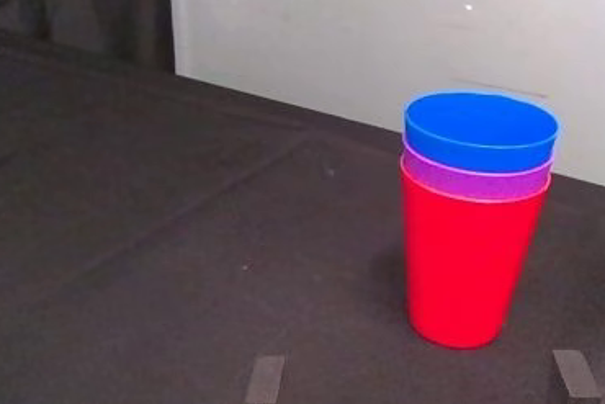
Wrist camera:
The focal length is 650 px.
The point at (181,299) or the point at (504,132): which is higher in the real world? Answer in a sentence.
It's the point at (504,132).
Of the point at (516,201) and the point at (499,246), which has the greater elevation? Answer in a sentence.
It's the point at (516,201).
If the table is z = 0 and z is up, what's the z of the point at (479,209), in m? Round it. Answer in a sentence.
It's 0.08 meters up.
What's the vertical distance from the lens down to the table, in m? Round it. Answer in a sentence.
The camera is at 0.20 meters.
